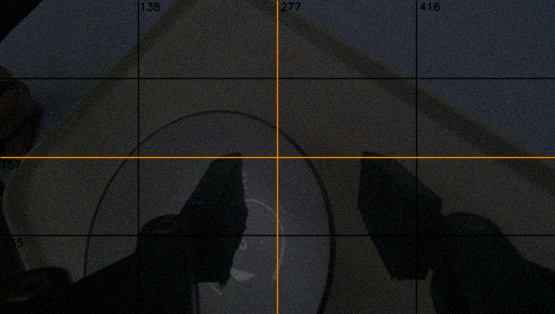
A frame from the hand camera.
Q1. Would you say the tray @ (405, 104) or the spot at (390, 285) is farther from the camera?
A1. The tray @ (405, 104)

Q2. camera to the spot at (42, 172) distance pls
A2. 248 mm

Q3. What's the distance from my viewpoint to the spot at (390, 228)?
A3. 80 mm

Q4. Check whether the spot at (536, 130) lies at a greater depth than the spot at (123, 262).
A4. Yes

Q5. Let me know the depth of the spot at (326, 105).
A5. 186 mm

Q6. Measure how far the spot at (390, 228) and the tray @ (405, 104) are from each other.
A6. 112 mm

